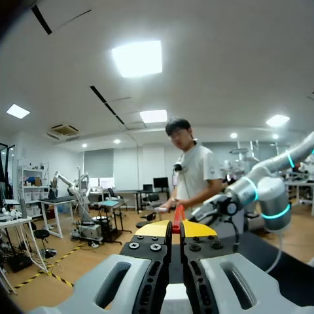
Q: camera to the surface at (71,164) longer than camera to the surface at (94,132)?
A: yes
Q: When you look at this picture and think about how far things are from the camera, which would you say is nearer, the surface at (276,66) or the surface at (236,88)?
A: surface at (276,66)
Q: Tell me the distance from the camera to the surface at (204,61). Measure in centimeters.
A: 148
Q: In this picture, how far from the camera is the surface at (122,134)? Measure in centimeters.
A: 410
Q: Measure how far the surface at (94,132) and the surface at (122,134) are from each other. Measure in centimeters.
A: 91
